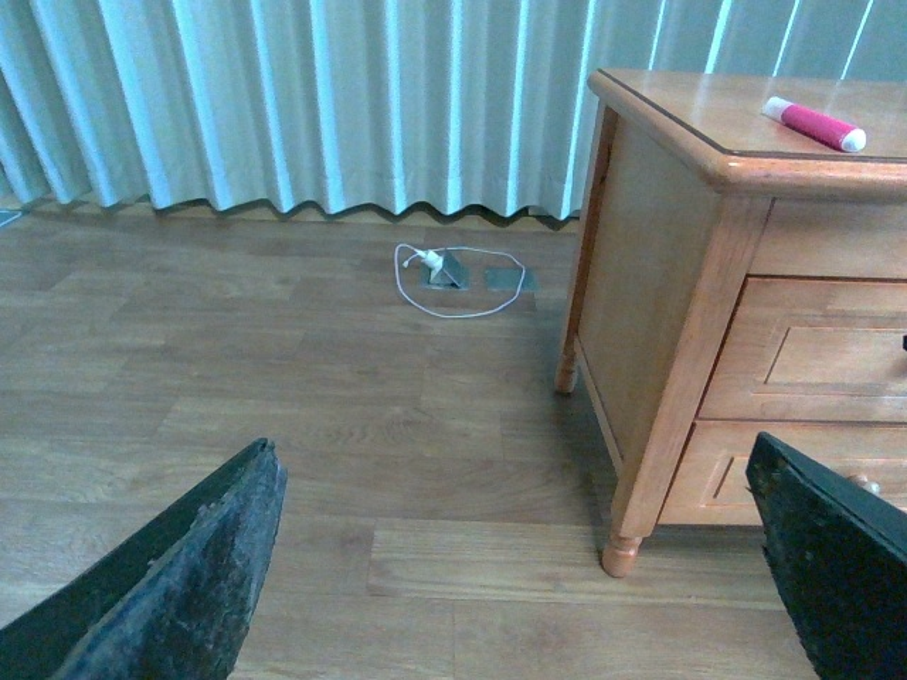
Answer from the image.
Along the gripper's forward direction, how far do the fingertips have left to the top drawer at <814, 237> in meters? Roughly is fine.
0.33 metres

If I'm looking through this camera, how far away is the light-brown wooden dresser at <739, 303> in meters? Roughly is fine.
0.46 metres

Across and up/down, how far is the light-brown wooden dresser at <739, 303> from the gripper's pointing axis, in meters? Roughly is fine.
right by 0.22 metres, down by 0.13 metres

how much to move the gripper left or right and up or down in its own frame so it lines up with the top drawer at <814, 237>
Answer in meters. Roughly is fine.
right by 0.26 metres, down by 0.07 metres

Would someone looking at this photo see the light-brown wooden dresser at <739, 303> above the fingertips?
yes

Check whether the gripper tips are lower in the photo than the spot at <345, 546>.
no

